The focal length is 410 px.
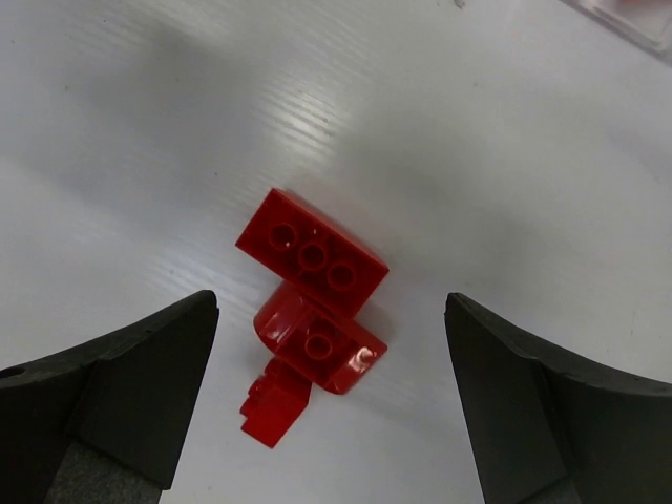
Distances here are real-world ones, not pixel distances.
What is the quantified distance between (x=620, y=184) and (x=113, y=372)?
0.711 feet

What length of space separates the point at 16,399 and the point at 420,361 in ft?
0.609

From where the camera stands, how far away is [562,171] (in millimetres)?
193

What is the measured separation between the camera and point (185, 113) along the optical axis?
0.193m

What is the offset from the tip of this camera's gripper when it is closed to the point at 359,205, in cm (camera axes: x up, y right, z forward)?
(4.0, 1.3, 5.1)

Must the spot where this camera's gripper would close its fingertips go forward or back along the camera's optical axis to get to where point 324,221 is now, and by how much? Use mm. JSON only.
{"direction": "forward", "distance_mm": 43}

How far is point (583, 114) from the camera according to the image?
0.614 ft

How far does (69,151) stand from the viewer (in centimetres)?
19.8

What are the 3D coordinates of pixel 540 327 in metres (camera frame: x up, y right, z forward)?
(-0.040, 0.101, 0.212)

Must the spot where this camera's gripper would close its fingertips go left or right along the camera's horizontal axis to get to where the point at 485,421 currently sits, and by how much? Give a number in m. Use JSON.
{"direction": "right", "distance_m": 0.042}

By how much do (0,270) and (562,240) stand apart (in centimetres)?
28.9

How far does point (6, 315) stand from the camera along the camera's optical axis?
221 millimetres

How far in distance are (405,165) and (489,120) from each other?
0.142 feet

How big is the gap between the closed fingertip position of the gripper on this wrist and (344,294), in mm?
40

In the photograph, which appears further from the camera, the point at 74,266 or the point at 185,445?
the point at 185,445

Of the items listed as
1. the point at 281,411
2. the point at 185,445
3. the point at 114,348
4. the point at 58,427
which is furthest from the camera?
the point at 185,445

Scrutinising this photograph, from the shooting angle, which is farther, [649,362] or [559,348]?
[649,362]

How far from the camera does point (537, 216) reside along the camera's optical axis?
7.82 inches

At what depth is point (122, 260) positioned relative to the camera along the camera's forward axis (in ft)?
0.692

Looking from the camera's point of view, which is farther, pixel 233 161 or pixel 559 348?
pixel 233 161

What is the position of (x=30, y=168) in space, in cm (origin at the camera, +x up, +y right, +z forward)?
(4.0, -15.5, 20.1)

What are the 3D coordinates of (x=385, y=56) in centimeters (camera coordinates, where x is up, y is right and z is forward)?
(8.6, 1.8, 18.4)

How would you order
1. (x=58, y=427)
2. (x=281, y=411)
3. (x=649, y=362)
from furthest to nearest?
(x=649, y=362) → (x=281, y=411) → (x=58, y=427)

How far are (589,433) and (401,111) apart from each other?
0.158 meters

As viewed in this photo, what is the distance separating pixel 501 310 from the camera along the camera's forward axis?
211 millimetres

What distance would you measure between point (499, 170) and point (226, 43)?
139mm

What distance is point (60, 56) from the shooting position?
18.8 cm
